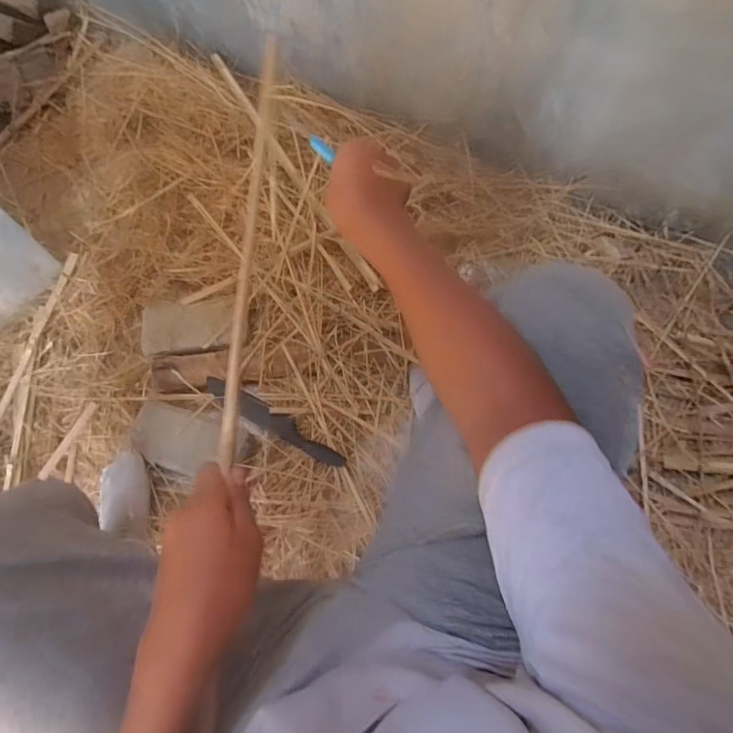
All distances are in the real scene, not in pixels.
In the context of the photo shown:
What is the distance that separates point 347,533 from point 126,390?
0.49 meters

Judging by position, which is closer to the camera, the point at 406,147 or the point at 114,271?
the point at 114,271

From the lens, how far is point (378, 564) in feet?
1.44

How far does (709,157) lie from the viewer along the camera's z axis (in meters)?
0.81

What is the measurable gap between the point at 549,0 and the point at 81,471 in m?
1.12

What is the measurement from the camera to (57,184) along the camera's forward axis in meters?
1.08

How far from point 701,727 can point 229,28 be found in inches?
53.62

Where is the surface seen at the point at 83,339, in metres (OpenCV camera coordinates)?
(-0.568, -0.053, 0.872)

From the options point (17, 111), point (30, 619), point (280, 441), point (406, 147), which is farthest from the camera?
point (17, 111)

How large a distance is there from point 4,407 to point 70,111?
85.1cm

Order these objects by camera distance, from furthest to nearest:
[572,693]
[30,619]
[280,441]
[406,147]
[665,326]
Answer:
[406,147], [665,326], [280,441], [30,619], [572,693]

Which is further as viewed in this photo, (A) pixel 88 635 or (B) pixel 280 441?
(B) pixel 280 441

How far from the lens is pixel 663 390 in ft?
2.82

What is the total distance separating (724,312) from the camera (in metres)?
0.88

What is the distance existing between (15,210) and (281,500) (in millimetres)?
979

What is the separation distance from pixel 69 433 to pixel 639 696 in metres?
0.90

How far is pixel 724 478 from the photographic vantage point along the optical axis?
761 millimetres

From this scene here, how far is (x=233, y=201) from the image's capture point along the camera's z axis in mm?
961

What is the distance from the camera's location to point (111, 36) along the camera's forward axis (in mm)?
1219

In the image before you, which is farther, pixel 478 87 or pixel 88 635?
pixel 478 87

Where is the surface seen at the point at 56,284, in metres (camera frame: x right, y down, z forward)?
(-0.645, -0.169, 0.895)

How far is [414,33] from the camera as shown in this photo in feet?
2.87

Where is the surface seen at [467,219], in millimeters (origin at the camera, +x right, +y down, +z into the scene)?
(216, -319, 982)
